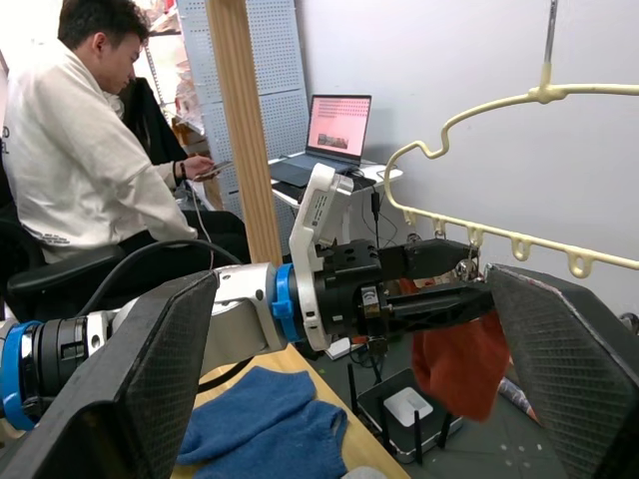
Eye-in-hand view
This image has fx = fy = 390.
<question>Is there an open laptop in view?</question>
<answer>Yes</answer>
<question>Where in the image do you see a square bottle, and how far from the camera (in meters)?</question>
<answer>Not in the image</answer>
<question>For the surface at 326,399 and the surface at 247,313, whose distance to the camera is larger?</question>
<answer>The surface at 326,399</answer>
